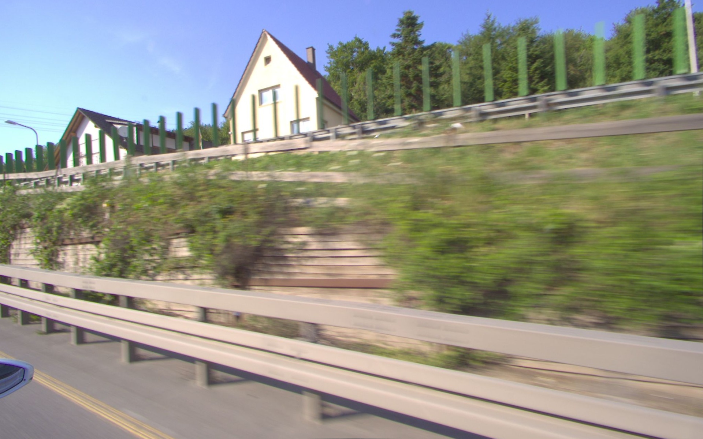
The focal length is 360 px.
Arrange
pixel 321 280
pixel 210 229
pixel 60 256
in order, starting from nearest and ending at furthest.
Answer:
1. pixel 321 280
2. pixel 210 229
3. pixel 60 256

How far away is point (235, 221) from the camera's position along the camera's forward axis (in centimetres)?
538

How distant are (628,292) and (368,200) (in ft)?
9.12

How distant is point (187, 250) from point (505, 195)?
513 centimetres

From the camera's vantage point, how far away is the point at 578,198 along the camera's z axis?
384 centimetres

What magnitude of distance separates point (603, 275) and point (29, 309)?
7.00m

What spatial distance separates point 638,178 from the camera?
3213 mm

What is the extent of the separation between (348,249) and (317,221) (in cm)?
59

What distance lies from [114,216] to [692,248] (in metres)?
8.57

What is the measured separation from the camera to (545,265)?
132 inches

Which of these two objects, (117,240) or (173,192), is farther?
(117,240)

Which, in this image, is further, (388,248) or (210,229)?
(210,229)

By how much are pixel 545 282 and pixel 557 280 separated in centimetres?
32

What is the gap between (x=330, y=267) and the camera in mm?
4777

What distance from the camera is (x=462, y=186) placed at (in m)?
4.18

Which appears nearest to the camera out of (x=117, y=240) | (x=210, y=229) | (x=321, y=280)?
(x=321, y=280)

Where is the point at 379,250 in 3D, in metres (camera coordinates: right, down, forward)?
(0.33, 0.29, 4.38)

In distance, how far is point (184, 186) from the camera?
21.1 ft

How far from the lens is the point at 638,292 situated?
114 inches

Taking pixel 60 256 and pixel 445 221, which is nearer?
pixel 445 221

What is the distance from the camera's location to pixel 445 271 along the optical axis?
372 centimetres

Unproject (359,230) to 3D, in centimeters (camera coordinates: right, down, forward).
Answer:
(9, 5, 444)

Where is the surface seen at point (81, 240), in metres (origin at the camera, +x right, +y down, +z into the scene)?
(-5.97, 0.29, 7.93)
